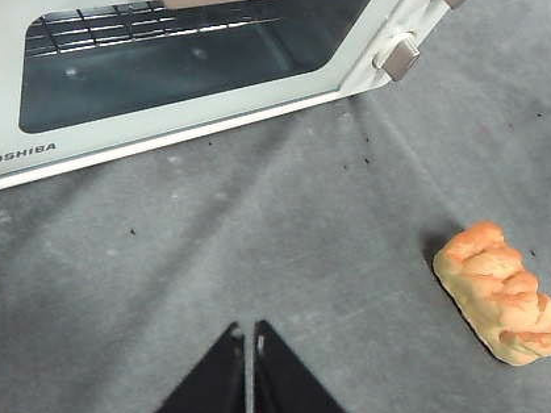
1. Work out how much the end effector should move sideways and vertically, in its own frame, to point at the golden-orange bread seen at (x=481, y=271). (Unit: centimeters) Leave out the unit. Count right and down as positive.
[16.6, 12.9]
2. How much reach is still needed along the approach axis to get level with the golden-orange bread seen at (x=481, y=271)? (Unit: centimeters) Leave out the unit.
26.9
